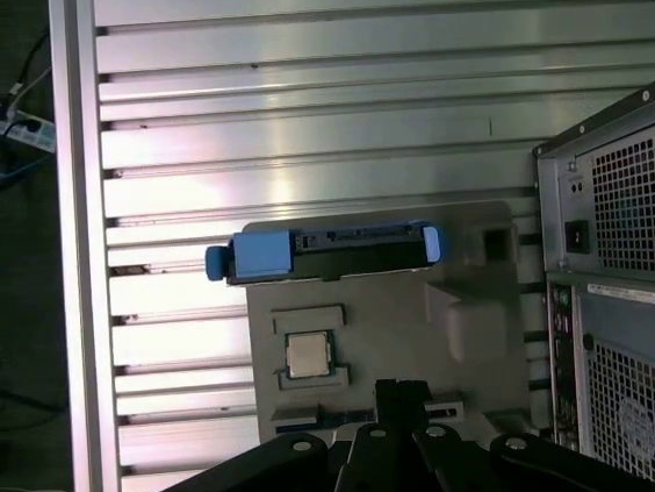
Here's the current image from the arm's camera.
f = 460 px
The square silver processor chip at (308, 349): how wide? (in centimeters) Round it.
Around 3 centimeters.

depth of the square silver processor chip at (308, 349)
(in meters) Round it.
Around 0.36 meters.

